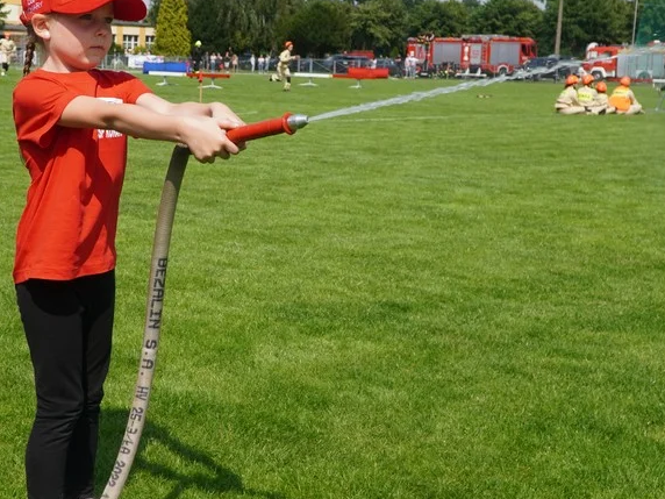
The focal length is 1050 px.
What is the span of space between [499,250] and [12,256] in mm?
4781

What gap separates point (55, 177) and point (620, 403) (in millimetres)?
3888

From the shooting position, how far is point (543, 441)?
5.73m

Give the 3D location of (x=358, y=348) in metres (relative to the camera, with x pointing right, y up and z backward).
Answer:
(0.17, -0.67, -7.22)

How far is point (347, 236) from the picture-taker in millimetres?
11106

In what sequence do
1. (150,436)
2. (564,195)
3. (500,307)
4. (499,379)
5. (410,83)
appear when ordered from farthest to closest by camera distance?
(410,83)
(564,195)
(500,307)
(499,379)
(150,436)

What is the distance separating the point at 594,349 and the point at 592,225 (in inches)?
203

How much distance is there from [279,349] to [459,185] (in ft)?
28.0

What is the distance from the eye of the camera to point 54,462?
13.7 feet

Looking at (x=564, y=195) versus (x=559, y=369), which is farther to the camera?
(x=564, y=195)

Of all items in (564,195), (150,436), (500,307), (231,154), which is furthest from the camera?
(564,195)

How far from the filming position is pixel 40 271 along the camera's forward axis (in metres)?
3.90

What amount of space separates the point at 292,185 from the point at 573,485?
985cm

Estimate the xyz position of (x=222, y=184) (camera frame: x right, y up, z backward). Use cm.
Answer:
(-155, 92, -1462)

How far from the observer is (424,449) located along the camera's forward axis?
5.53 metres

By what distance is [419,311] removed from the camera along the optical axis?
8240 millimetres

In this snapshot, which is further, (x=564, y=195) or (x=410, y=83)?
(x=410, y=83)

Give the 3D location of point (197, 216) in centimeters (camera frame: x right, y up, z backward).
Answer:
(-156, 37, -1194)

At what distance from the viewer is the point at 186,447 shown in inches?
214

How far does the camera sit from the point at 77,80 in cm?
394

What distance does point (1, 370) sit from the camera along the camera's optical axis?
20.9 feet

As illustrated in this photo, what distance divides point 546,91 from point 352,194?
44998 mm

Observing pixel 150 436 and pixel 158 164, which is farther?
pixel 158 164
